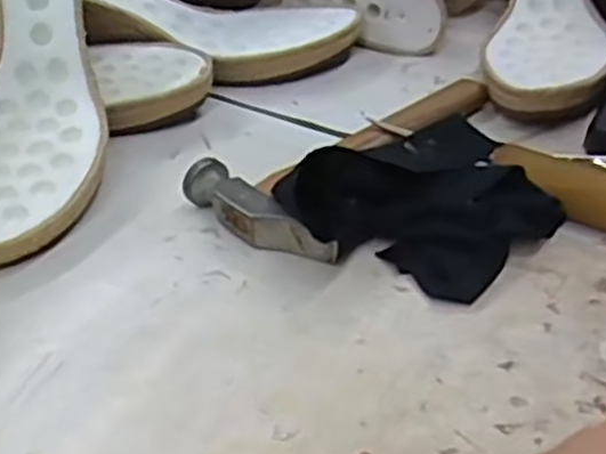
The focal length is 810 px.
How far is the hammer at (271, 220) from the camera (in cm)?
47.6
